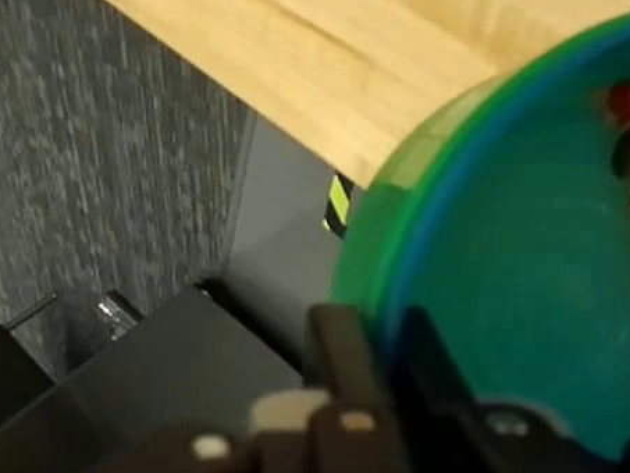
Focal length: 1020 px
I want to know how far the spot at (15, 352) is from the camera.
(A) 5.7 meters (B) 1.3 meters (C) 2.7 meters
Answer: (C)
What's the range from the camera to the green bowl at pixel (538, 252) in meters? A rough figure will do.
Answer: 0.2 meters
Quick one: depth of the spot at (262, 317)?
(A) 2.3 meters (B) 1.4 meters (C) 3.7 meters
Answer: (A)
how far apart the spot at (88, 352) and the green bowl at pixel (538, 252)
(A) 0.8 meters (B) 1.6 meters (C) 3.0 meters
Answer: (C)
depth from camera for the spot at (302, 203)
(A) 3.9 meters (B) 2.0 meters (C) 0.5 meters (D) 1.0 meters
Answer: (B)
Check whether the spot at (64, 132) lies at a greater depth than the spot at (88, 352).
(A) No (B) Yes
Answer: (A)
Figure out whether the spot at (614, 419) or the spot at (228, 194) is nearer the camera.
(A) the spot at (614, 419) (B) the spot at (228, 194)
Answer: (A)
